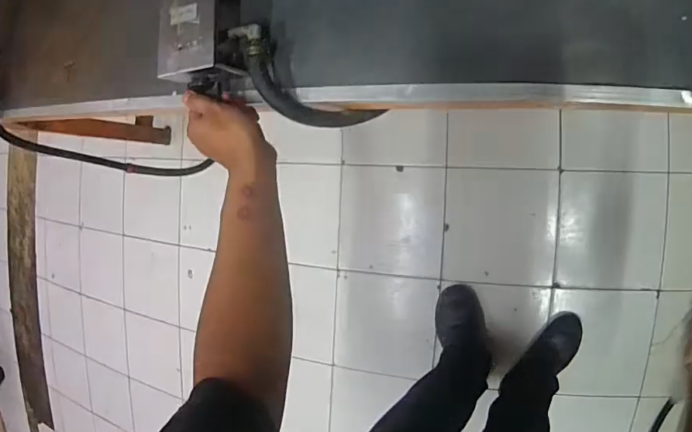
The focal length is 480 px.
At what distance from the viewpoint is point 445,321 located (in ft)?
4.016

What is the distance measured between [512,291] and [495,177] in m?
0.303

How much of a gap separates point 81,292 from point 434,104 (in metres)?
1.898

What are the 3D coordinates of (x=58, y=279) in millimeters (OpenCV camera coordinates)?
(-1312, 326, 1891)

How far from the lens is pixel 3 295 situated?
215.9cm

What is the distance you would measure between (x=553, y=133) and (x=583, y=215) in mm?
223

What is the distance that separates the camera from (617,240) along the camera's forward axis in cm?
106.0

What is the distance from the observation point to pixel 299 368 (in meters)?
1.409

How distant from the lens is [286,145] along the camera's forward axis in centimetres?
135.5

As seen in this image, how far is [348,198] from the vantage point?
1.330 metres

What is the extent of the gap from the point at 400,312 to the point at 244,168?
924 mm

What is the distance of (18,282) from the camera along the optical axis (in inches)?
80.76

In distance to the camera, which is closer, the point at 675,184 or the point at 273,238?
the point at 273,238

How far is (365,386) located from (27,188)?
187.4 cm

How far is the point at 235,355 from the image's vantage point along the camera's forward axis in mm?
389

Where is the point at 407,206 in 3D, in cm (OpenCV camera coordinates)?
(16.4, -2.5, 126.7)

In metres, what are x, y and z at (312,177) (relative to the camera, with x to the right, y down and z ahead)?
(-0.097, -0.111, 1.361)

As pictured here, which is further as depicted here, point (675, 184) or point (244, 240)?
point (675, 184)

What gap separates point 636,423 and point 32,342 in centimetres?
266.6

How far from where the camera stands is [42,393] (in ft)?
6.857
